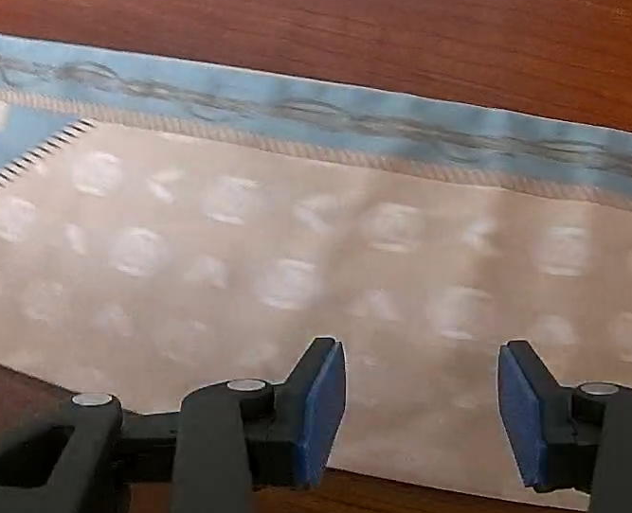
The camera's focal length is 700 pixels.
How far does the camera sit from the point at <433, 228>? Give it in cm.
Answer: Around 21.9 centimeters
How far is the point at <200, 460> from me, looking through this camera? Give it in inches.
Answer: Around 3.2 inches
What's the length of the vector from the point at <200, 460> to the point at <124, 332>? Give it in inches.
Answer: Around 5.8 inches
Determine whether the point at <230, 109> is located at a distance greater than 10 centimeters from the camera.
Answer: Yes
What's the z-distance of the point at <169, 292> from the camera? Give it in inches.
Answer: Around 8.8 inches
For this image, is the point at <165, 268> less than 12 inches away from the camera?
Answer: Yes
